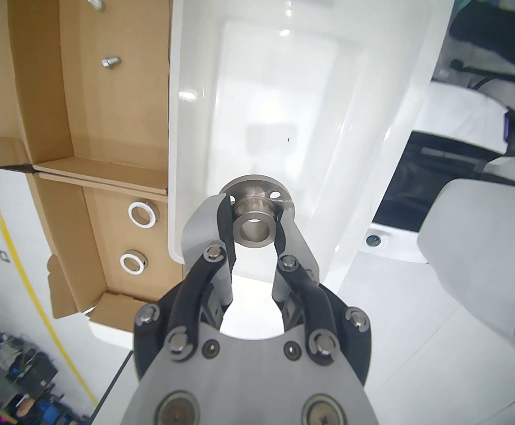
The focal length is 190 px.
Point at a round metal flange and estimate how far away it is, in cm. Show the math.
Position in the image: (258, 195)
Edges: (249, 174), (270, 242)
Size in pixels = √((270 - 249)² + (242 - 174)²) = 71 px
Actual size ≈ 4.8 cm
Depth = focal length × actual size / size in pixels = 190 × 4.8 / 71 = 12.8 cm
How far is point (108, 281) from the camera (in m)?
0.426
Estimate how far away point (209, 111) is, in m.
0.255
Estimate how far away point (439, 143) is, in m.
0.556
